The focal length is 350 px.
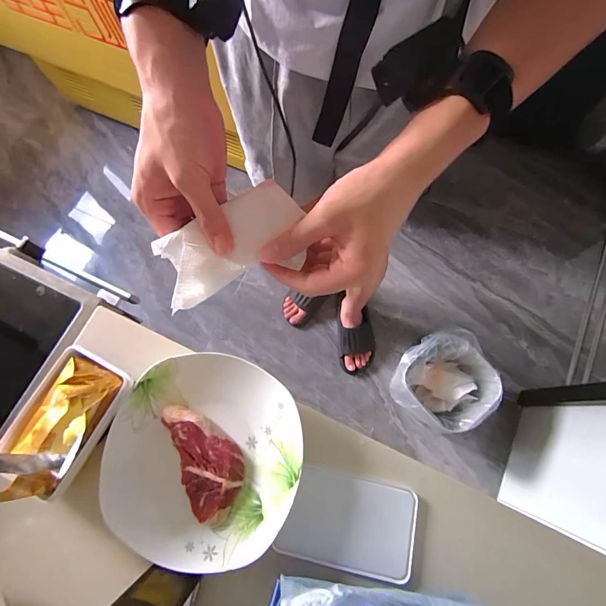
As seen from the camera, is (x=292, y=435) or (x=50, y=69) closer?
(x=292, y=435)

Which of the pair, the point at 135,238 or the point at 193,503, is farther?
the point at 135,238

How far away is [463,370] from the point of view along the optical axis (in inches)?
41.14

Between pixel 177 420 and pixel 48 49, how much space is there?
62.83 inches

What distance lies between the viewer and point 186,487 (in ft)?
1.146

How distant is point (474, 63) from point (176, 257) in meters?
0.254

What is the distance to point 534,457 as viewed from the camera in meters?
1.032

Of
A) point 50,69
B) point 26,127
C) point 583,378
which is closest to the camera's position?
point 583,378

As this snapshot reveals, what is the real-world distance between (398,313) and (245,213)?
1.081 meters

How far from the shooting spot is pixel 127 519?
33.4cm

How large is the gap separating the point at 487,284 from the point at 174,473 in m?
1.294

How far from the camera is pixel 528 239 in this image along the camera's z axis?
1400 millimetres

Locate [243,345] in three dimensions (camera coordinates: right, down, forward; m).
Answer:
(-0.211, 0.153, 1.264)

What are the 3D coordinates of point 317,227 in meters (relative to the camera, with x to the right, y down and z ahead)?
(0.011, -0.055, 0.260)

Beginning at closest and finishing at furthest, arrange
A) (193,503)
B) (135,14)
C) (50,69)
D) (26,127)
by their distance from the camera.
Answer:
1. (135,14)
2. (193,503)
3. (50,69)
4. (26,127)

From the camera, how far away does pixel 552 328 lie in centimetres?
127.8

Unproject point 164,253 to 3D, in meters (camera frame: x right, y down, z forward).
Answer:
(-0.107, -0.038, 0.273)

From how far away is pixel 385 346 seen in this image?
1.260 meters

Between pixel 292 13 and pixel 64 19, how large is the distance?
1.093 metres

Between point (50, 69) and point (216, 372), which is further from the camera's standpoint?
point (50, 69)

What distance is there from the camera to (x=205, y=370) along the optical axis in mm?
383

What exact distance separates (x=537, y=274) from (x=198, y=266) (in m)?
1.468

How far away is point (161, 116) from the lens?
0.824 feet
